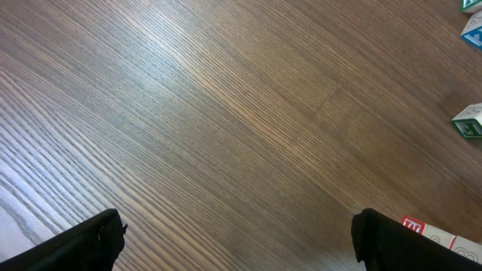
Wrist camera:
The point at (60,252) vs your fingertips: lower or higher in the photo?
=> lower
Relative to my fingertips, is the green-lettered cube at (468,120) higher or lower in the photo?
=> higher
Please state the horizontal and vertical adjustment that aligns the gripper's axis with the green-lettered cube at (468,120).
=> 25.3 cm right, then 3.2 cm down
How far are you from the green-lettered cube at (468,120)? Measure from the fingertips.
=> approximately 31.3 cm
